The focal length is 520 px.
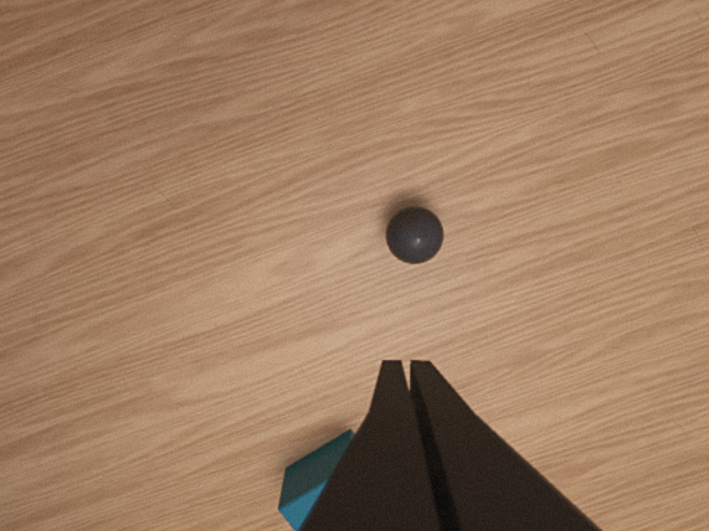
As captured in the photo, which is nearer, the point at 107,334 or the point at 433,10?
the point at 433,10

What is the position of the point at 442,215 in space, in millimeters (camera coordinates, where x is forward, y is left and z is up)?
(366, -63, 36)

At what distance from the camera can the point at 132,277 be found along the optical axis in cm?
37.3

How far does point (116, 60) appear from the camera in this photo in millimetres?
341

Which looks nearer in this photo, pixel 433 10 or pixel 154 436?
pixel 433 10

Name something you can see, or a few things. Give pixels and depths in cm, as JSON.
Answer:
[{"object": "ball", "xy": [414, 235], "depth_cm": 32.9}]

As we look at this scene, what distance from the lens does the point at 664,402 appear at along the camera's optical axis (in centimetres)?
40.1

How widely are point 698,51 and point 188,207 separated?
364 millimetres

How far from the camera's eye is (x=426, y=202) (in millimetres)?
364

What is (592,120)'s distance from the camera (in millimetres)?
353

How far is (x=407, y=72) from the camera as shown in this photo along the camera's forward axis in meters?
0.344

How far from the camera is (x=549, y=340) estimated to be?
0.388 metres

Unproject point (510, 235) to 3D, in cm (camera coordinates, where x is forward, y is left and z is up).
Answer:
(37.0, -11.3, 2.2)

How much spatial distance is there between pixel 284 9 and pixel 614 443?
0.405 m

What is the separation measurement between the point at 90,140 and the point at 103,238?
67 millimetres

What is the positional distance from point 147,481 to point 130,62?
30.9cm

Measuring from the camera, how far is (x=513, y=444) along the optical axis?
407 millimetres
